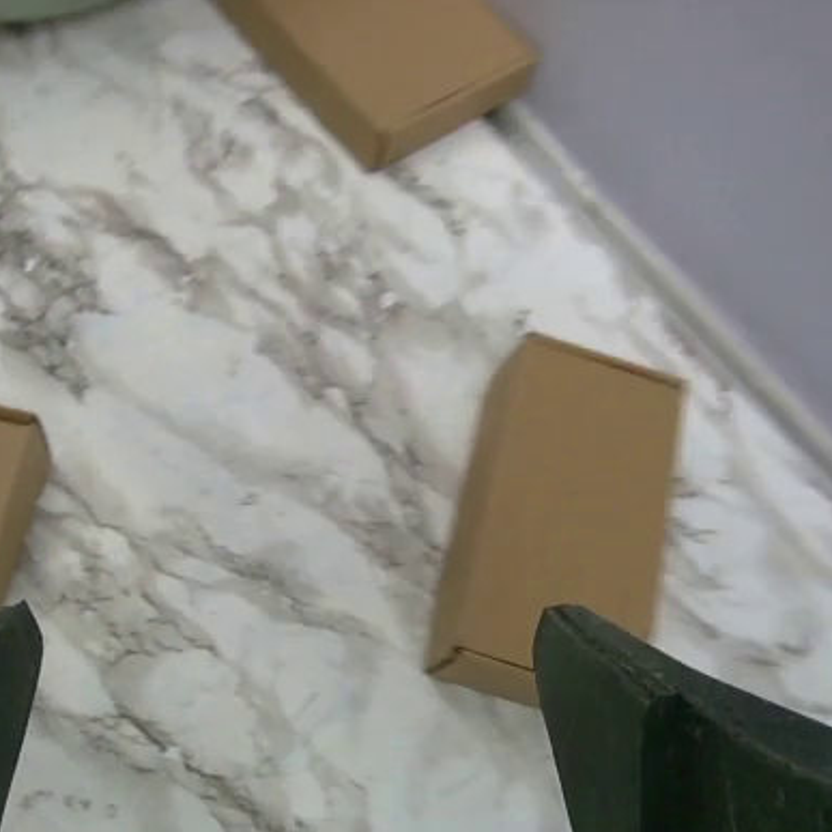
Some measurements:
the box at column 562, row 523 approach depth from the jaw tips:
7 inches
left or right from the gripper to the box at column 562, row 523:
right
